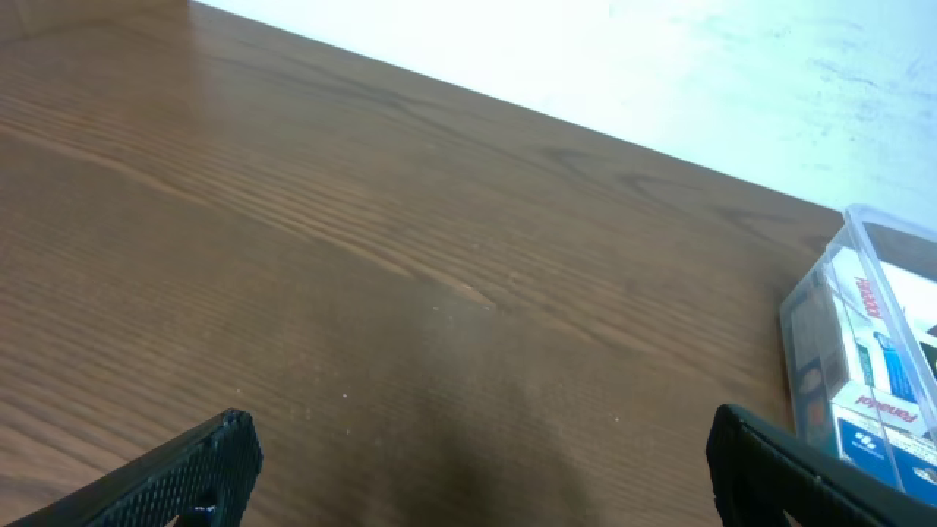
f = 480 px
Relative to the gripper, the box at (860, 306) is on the right.
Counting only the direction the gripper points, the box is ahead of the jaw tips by 20.3 cm.
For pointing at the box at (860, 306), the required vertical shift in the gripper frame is down.
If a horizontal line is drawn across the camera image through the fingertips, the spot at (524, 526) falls below it.
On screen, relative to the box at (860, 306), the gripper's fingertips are lower.
